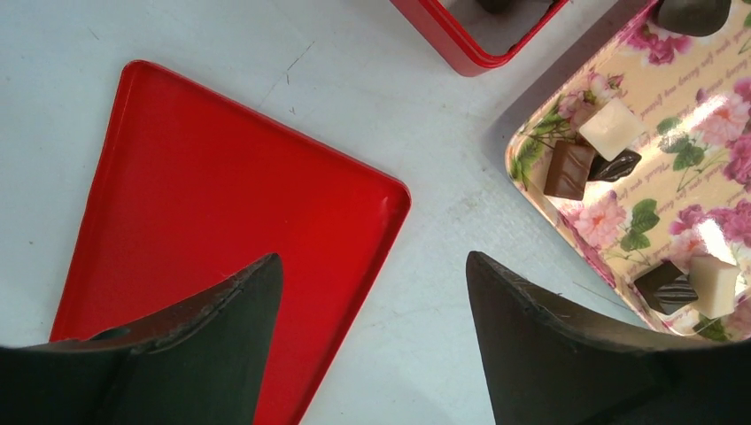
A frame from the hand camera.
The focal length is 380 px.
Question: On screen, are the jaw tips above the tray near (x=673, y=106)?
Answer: No

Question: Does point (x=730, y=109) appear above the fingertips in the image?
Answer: Yes

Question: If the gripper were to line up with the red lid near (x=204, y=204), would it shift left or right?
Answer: left

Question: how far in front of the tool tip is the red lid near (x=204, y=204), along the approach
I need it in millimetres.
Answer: 93

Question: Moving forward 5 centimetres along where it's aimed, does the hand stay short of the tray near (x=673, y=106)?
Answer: Yes

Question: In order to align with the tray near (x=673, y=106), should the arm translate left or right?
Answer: right

